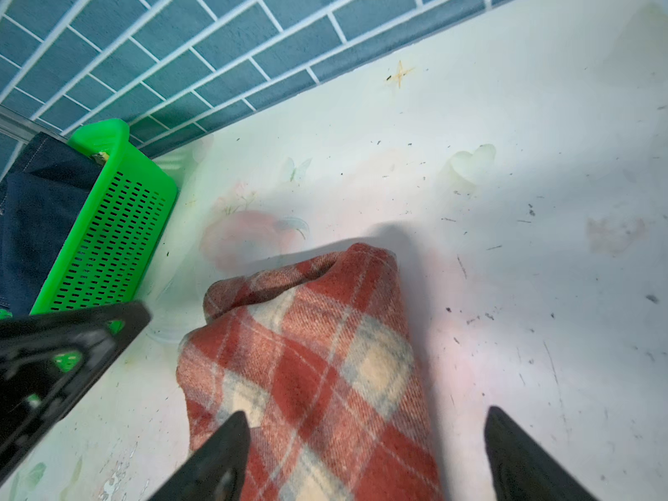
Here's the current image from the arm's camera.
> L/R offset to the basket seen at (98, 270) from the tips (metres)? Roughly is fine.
About 0.33 m to the left.
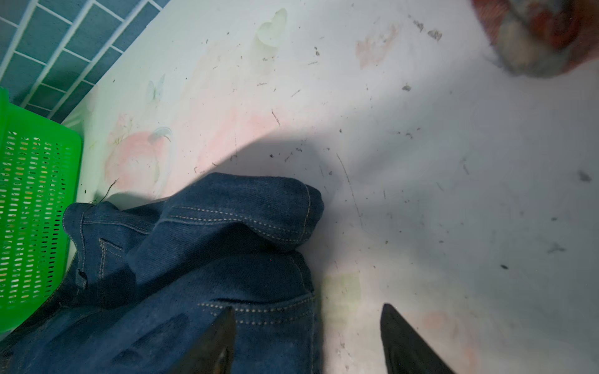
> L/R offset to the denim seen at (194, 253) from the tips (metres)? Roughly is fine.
About 0.07 m to the left.
